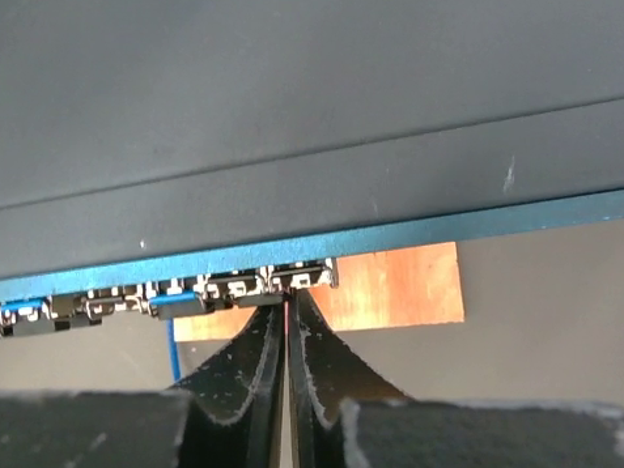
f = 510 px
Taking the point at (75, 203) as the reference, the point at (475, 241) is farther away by 0.279 m.
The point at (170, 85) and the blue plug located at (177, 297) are 0.046 m apart.
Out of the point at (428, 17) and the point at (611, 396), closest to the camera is the point at (428, 17).
